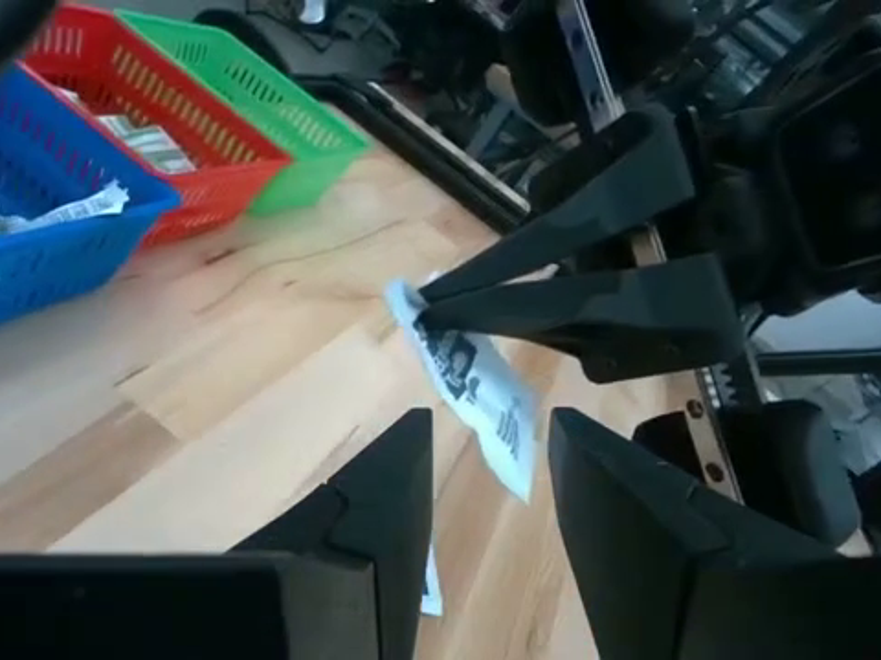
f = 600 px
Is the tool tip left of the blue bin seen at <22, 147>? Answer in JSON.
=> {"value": false}
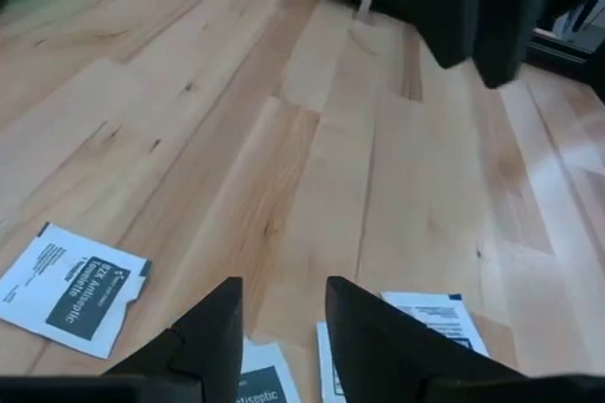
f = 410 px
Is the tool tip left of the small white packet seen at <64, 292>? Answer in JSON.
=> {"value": false}
